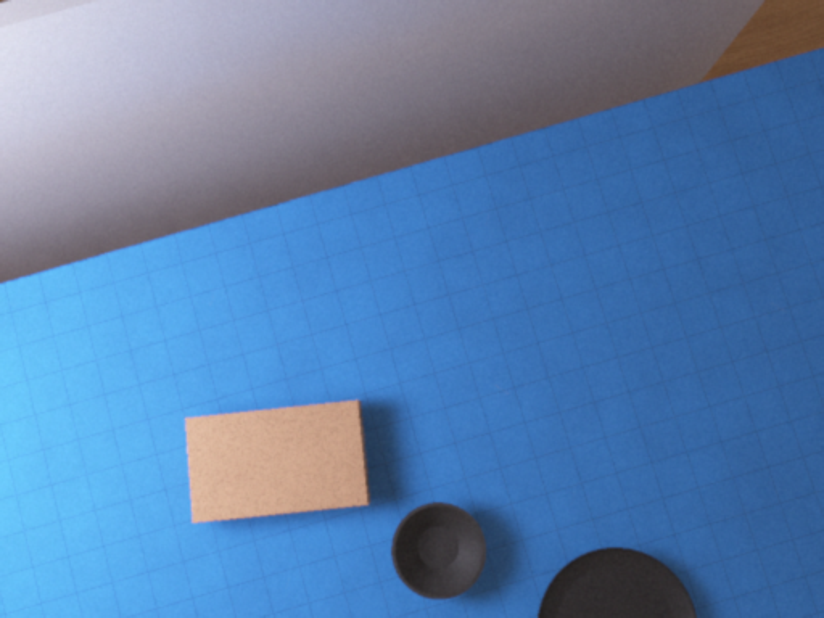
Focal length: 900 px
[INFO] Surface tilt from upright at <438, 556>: 90 degrees
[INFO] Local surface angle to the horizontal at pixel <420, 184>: 0 degrees
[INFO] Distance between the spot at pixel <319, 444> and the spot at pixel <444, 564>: 170 mm
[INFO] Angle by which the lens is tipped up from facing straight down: 7 degrees
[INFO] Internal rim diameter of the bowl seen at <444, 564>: 83 mm
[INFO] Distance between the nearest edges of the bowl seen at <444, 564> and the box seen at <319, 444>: 34 mm
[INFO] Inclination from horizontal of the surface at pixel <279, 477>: 0 degrees
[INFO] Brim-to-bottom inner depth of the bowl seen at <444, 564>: 24 mm
